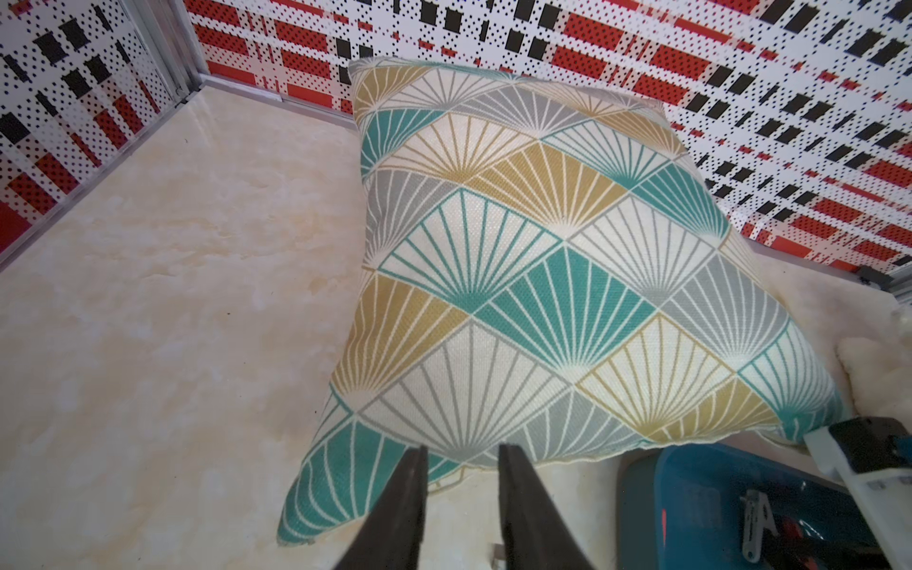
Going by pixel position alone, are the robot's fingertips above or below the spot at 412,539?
above
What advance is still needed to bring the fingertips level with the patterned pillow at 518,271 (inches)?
4.4
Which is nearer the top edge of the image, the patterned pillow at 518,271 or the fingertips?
the patterned pillow at 518,271
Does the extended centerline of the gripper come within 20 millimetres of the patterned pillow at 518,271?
no
